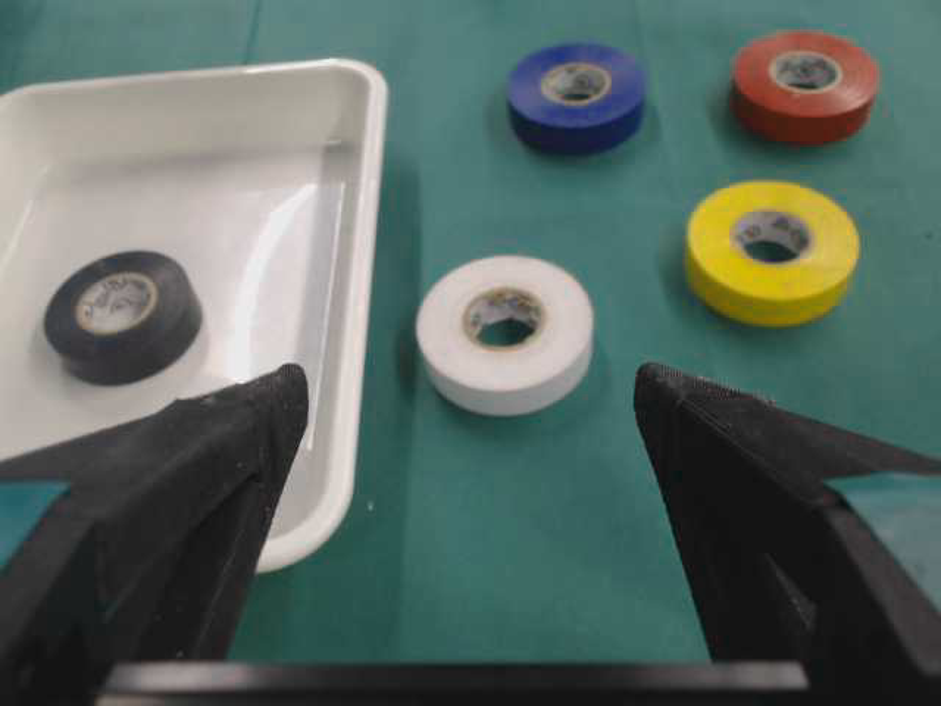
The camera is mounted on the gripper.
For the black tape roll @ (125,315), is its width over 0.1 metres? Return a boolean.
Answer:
false
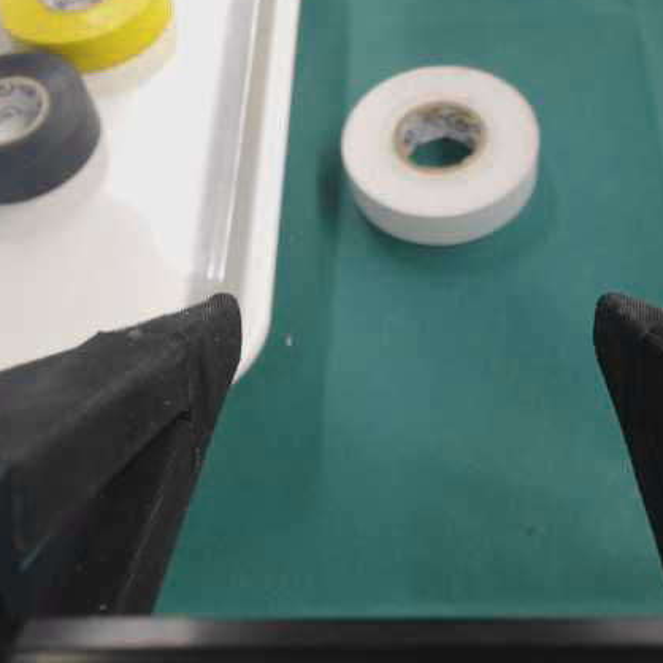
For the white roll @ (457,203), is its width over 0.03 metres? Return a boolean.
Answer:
true
